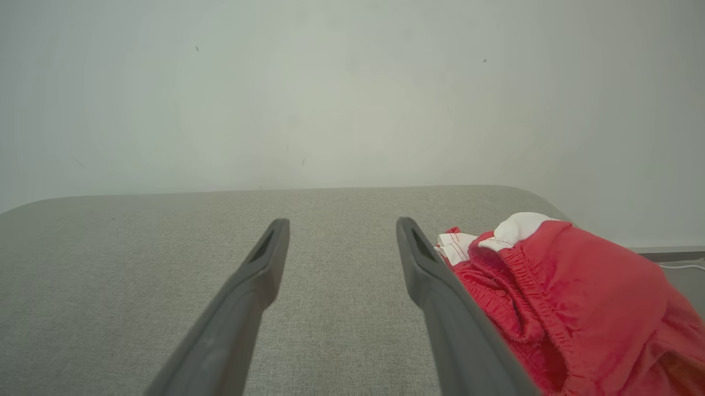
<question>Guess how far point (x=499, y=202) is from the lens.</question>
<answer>36.5 cm</answer>
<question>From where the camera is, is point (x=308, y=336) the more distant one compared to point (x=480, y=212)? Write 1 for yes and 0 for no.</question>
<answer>0</answer>
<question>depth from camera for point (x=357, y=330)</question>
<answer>20.4 cm</answer>
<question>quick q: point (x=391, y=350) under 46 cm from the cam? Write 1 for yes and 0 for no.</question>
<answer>1</answer>
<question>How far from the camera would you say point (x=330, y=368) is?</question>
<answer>18.4 cm</answer>
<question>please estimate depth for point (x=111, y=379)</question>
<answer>17.5 cm</answer>
